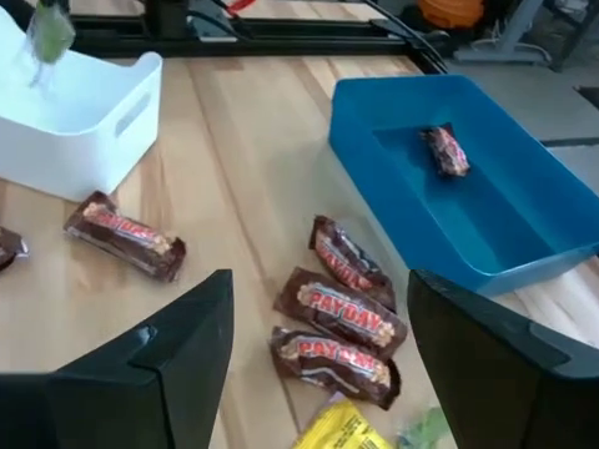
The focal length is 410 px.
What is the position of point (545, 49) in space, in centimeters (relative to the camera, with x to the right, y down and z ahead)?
(169.1, -120.2, 278.5)

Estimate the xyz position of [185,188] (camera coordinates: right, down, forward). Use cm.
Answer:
(-10.6, -3.3, 37.6)

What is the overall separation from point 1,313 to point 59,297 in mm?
35

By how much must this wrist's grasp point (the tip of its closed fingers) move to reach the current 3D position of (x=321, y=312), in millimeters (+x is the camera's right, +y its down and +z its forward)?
(7, 47, 191)

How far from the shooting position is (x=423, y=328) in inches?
3.98

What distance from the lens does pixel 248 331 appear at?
299 millimetres

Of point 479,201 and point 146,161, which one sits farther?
point 479,201

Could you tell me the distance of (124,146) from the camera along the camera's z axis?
0.345 metres

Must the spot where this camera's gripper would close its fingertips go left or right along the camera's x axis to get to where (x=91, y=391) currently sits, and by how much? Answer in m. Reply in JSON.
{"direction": "left", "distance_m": 0.030}

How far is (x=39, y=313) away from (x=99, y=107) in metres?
0.219

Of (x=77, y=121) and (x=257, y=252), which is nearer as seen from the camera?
(x=257, y=252)

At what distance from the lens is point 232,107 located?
47.1cm

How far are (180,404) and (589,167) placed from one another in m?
2.520

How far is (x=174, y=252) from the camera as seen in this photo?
1.028ft

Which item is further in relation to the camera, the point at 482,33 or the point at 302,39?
the point at 482,33

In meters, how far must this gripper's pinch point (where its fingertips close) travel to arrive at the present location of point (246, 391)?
0.192

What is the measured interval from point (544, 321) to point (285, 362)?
240 mm

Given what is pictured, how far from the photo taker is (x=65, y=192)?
333 mm

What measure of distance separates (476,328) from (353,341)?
0.227 metres

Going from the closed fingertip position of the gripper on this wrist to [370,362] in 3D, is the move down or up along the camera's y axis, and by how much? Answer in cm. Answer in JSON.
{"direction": "down", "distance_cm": 7.5}

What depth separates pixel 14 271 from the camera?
29.3 cm

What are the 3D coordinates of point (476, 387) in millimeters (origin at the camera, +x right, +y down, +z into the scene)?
(34, 32, 79)

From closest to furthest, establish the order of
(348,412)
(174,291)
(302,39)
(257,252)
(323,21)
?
1. (348,412)
2. (174,291)
3. (257,252)
4. (302,39)
5. (323,21)

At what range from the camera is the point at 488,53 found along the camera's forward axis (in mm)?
2692

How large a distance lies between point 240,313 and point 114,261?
10.7 cm

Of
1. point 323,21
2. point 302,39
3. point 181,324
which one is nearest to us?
point 181,324

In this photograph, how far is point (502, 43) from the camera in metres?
2.707
